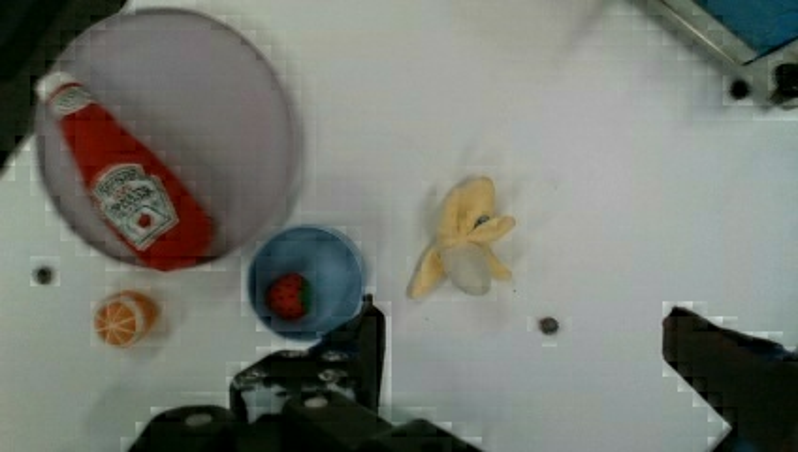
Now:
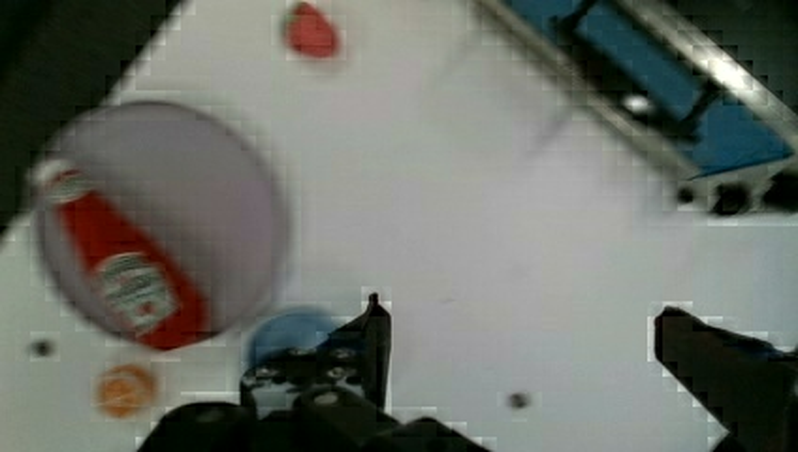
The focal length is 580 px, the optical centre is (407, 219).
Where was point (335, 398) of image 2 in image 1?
on the gripper
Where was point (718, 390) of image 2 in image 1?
on the gripper
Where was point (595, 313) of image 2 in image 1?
[590, 419]
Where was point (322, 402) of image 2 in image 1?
on the gripper
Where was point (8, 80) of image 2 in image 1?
out of view
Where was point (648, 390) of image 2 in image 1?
out of view
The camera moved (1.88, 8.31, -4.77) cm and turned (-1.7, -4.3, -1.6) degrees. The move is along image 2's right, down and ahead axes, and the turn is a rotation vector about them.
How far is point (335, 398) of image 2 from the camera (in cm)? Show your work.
Match in image 1: it moves with the camera, so can't triangulate
Depth by eye ≈ 10.3 cm
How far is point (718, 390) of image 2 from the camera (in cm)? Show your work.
Match in image 1: it moves with the camera, so can't triangulate
Depth by eye ≈ 14.1 cm
